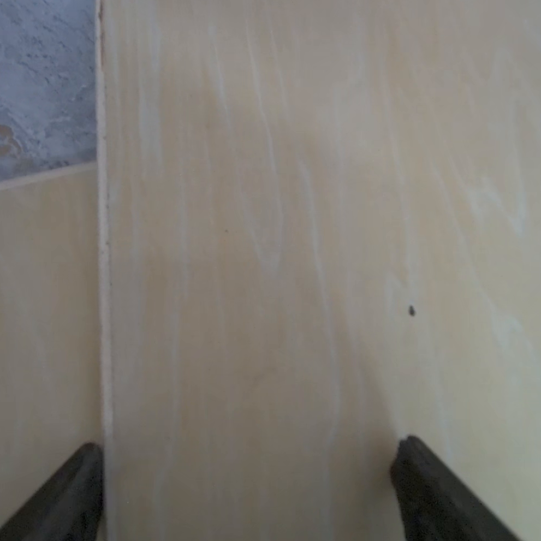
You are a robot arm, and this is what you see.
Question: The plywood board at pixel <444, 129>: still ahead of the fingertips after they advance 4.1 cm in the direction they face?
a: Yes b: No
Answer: a

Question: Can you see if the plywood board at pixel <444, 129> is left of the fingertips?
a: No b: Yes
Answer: a

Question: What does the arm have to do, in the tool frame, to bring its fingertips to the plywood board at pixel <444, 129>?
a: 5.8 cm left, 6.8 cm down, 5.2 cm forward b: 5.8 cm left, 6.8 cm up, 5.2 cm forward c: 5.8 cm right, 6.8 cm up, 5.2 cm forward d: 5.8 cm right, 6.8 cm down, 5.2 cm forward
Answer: c

